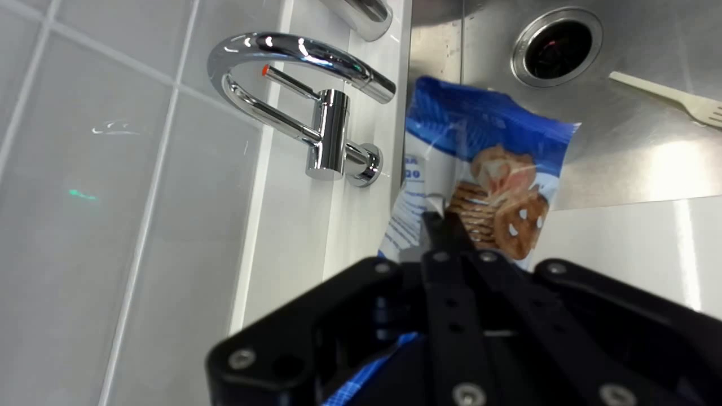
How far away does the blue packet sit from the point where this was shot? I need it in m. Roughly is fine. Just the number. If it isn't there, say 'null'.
0.16
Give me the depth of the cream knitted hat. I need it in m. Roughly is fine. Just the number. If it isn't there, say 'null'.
null
